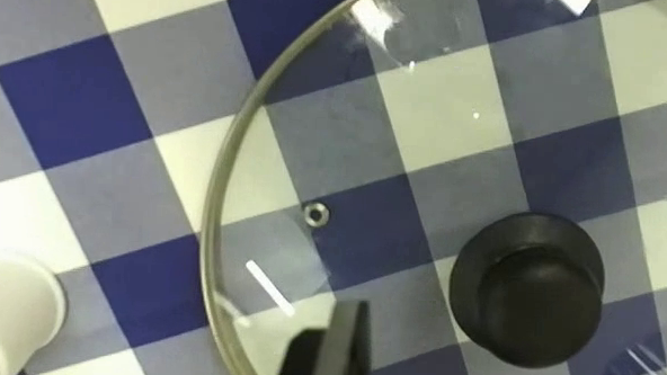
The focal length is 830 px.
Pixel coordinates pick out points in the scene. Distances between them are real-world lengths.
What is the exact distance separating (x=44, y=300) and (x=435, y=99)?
17.2 cm

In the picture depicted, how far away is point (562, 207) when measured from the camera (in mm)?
331

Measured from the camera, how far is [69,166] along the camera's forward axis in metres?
0.332

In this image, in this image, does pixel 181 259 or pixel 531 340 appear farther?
pixel 181 259

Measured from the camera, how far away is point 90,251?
0.344m

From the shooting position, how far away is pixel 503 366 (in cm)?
35.4

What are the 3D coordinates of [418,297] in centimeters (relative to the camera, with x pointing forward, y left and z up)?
(34.5, -3.6, -4.7)

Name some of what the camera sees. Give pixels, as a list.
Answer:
- glass lid (503,205)

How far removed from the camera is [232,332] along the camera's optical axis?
1.151 feet

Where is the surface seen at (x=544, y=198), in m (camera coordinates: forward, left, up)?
(0.330, -0.086, -0.004)

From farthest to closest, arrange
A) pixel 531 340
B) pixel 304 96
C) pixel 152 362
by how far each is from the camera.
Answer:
pixel 152 362
pixel 304 96
pixel 531 340

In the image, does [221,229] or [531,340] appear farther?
[221,229]

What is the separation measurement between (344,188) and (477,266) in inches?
2.48

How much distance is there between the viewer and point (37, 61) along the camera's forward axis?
0.320 metres

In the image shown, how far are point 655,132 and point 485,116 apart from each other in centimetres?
7.0

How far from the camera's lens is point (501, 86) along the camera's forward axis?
316 millimetres

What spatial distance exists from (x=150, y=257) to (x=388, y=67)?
0.404ft

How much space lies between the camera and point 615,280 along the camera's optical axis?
0.341 meters
